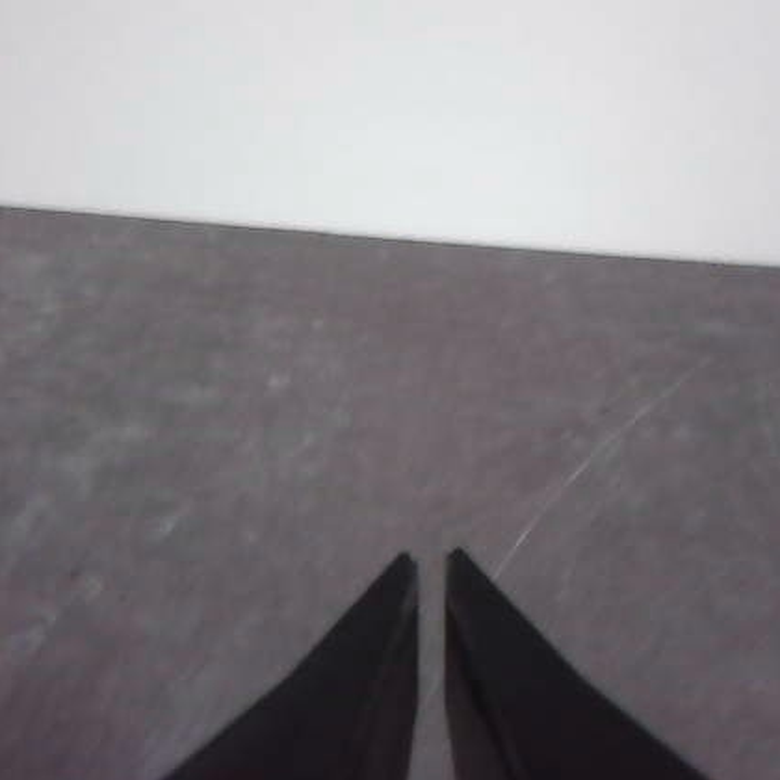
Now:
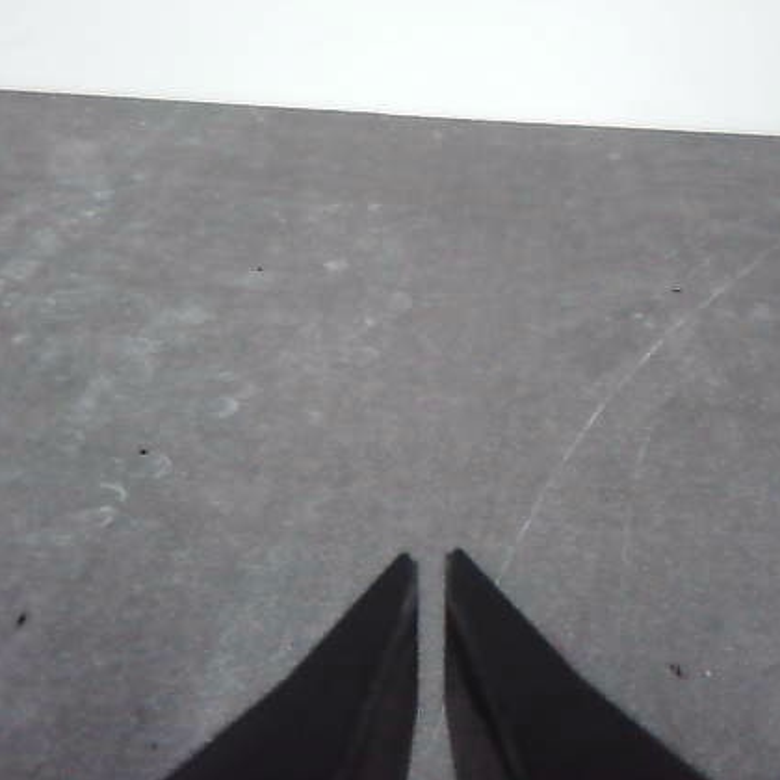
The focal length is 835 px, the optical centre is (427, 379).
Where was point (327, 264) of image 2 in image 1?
[270, 381]
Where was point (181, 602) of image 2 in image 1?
[105, 732]
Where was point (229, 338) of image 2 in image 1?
[169, 456]
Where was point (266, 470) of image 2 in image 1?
[199, 592]
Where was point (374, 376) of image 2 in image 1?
[311, 494]
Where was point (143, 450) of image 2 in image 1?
[75, 572]
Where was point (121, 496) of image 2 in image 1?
[50, 621]
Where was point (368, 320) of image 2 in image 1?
[308, 437]
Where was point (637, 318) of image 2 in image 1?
[566, 437]
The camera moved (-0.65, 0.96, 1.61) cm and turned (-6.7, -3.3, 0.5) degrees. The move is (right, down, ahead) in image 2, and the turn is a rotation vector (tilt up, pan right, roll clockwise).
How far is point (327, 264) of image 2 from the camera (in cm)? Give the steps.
Same point in image 1: (270, 381)
Lens distortion: small
Without the rotation = (270, 381) rotated by (6.7, 3.3, -0.5) degrees = (318, 285)
Disparity in y = 285 − 264 = 21 px
Pixels from centre = 285 − 379 = -94 px
Depth = (focal length × move down − pixels from centre × move ahead) ÷ disparity = (835 × 0.96 − (-94) × 1.61) ÷ 21 = (801.6 − (-151.34)) ÷ 21 = 952.94 ÷ 21 = 45.4 cm
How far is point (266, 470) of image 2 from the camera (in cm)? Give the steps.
Same point in image 1: (199, 592)
Lens distortion: small
Without the rotation = (199, 592) rotated by (6.7, 3.3, -0.5) degrees = (256, 490)
Disparity in y = 490 − 470 = 20 px
Pixels from centre = 490 − 379 = 111 px
Depth = (focal length × move down − pixels from centre × move ahead) ÷ disparity = (835 × 0.96 − 111 × 1.61) ÷ 20 = (801.6 − 178.71) ÷ 20 = 622.89 ÷ 20 = 31.1 cm
